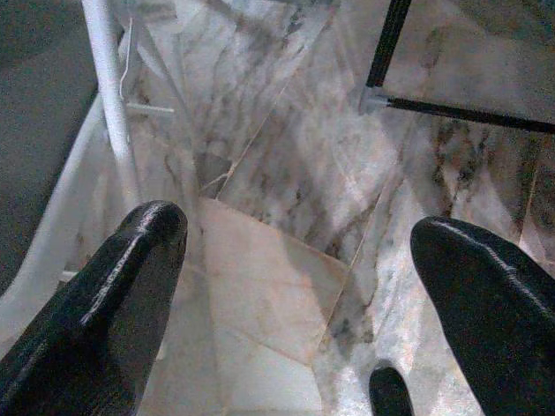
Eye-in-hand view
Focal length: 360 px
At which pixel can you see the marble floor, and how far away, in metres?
x=285, y=199, 0.748m

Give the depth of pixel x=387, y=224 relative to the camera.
0.739m

